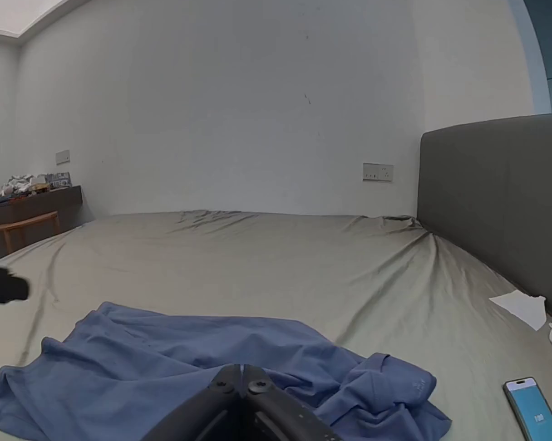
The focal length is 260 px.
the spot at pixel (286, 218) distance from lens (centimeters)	134.6
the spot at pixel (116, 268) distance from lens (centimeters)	66.6
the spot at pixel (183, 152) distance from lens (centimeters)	145.2
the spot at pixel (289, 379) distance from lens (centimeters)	25.7
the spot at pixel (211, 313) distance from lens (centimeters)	46.8
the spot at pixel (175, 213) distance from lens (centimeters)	147.2
